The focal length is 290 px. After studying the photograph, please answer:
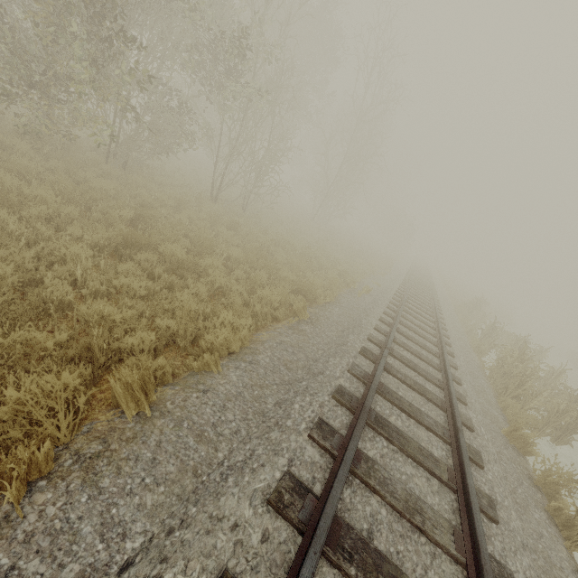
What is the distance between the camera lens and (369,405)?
13.8ft

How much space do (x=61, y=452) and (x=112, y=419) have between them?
50 centimetres

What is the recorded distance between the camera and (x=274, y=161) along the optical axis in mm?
14461

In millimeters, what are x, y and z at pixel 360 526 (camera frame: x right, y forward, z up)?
(695, 2797, -2294)

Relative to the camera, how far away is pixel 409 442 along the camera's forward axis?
4176mm

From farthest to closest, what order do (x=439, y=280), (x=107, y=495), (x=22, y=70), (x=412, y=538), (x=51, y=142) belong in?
(x=439, y=280), (x=51, y=142), (x=22, y=70), (x=412, y=538), (x=107, y=495)

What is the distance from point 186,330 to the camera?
476 cm

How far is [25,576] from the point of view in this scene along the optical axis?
5.65 feet

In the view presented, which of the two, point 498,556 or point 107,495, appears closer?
point 107,495

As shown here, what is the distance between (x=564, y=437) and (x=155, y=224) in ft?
43.2

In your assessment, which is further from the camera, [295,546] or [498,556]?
[498,556]

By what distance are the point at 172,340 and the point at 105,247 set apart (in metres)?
2.75

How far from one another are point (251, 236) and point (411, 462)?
9.37 m

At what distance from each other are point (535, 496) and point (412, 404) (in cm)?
245

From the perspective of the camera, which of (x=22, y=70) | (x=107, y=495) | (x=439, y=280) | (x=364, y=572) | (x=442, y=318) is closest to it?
(x=107, y=495)

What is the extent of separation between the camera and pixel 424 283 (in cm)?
2258

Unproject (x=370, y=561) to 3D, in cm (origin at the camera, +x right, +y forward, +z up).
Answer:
(71, 250, -235)

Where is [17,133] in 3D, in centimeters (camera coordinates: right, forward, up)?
(-838, 892, 481)

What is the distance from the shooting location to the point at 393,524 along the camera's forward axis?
9.78 ft

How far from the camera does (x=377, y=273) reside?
709 inches

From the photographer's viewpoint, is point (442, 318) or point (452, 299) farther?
point (452, 299)

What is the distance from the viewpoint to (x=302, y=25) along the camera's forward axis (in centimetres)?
2328
